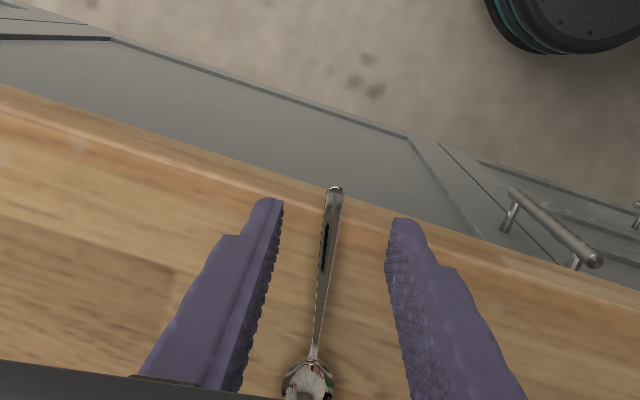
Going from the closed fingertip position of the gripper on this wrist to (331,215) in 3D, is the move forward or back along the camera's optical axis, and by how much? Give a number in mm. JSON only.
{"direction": "forward", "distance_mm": 39}

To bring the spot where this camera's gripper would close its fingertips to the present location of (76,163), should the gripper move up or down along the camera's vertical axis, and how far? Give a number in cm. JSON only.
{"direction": "up", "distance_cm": 3.3}

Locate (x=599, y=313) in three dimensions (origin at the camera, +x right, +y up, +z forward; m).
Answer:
(0.148, -0.060, 0.260)

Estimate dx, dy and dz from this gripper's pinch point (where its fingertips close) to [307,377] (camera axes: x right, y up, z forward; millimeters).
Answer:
(-13, -85, 69)

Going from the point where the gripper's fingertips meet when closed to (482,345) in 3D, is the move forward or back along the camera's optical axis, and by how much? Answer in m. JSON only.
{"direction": "back", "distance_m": 0.089}

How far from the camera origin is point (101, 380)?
74mm

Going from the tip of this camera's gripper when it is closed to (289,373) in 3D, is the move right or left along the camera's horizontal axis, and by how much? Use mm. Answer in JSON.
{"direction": "left", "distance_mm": 23}

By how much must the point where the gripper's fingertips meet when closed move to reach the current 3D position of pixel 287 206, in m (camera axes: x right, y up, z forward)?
(-0.023, 0.011, 0.041)

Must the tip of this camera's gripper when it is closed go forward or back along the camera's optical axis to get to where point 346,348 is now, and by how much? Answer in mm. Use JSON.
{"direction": "forward", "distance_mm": 65}

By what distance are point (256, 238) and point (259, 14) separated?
40.00 inches

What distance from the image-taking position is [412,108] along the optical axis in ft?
3.699

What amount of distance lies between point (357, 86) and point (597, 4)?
489 millimetres

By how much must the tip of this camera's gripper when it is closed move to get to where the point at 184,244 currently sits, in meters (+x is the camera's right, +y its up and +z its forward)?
(-0.077, -0.009, 0.049)

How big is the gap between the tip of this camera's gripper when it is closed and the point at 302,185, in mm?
73

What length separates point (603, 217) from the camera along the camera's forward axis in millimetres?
781

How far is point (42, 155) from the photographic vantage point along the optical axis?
0.245m

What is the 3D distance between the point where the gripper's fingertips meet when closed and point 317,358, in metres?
0.087

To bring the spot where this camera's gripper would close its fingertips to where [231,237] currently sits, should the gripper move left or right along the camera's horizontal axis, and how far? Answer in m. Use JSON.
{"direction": "left", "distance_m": 0.035}

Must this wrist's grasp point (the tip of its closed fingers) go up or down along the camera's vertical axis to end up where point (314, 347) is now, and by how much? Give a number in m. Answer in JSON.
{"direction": "down", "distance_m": 0.063}

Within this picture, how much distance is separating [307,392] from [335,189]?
122mm
